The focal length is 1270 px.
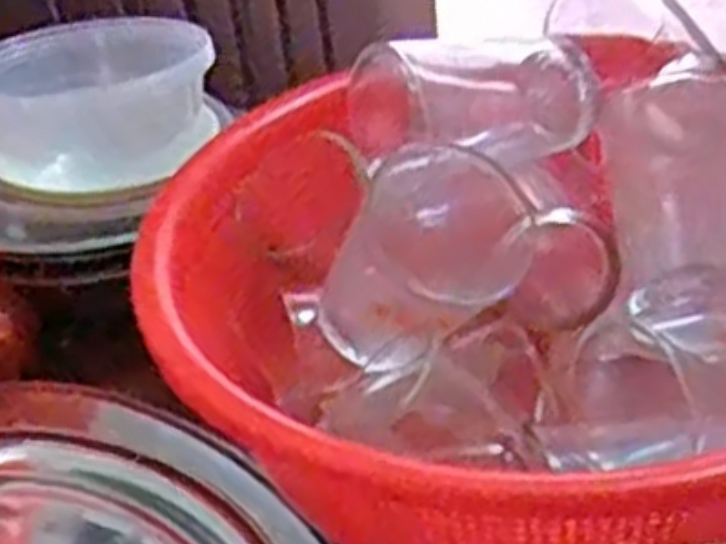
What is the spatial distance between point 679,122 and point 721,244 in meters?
0.051

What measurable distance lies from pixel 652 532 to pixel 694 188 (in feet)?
0.553

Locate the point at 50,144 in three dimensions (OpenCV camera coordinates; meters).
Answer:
(-0.147, -0.060, 0.608)

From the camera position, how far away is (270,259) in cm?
51.5

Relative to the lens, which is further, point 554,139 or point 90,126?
point 90,126

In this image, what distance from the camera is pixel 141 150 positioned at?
614 millimetres

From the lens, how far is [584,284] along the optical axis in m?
0.464

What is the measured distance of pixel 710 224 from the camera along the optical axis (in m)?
0.489

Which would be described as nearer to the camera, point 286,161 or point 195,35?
point 286,161

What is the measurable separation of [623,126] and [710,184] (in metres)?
0.041

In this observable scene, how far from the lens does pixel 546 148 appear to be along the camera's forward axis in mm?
533

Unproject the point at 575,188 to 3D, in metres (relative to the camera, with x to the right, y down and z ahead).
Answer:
(0.089, -0.035, 0.532)

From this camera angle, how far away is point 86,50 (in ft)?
2.036

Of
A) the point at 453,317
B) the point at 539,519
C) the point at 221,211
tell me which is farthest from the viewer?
the point at 221,211

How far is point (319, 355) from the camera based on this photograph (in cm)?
49.3

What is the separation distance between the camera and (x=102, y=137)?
0.615 m

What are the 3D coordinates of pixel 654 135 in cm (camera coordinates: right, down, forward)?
(11.2, -5.3, 48.8)

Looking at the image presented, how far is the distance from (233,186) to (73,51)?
164 mm

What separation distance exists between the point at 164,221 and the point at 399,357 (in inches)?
3.90

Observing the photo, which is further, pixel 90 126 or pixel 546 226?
pixel 90 126

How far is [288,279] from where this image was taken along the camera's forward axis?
0.521m

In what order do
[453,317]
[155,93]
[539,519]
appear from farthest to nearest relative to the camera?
[155,93] → [453,317] → [539,519]

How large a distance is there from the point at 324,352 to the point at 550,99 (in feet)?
0.455
